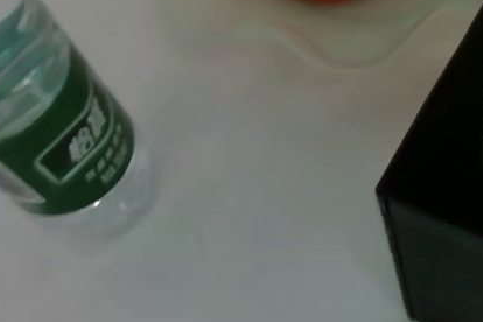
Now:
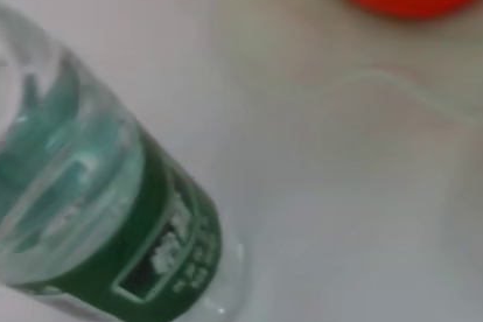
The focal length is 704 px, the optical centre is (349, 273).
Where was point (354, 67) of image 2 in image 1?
[260, 35]
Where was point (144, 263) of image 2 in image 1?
[62, 147]
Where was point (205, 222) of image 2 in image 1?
[119, 129]
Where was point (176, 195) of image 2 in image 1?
[94, 99]
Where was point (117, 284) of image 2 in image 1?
[39, 161]
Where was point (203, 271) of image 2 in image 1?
[112, 169]
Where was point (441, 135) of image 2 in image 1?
[319, 94]
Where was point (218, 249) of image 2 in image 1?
[129, 155]
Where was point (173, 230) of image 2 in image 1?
[88, 126]
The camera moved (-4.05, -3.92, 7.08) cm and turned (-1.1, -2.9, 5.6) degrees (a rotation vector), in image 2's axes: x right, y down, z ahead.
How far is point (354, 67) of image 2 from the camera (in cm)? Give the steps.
Match in image 1: (260, 35)
Lens distortion: small
Corrected for the turn = (260, 35) rotated by (1.1, 2.9, -5.6) degrees = (272, 29)
Parallax in x = 272 - 354 = -82 px
Pixels from centre = 272 - 349 = -77 px
Depth = (focal length * move right - pixels from centre * move ahead) / parallax = (704 * (-4.05) - (-77) * 7.08) / (-82) = (-2851.2 - (-545.16)) / (-82) = -2306.04 / (-82) = 28.1 cm
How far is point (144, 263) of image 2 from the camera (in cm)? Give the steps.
Match in image 1: (62, 147)
Lens distortion: small
Corrected for the turn = (62, 147) rotated by (1.1, 2.9, -5.6) degrees = (91, 162)
Parallax in y = 162 - 263 = -101 px
Pixels from centre = 162 - 273 = -111 px
Depth = (focal length * move down - pixels from centre * move ahead) / parallax = (704 * (-3.92) - (-111) * 7.08) / (-101) = (-2759.68 - (-785.88)) / (-101) = -1973.8 / (-101) = 19.5 cm
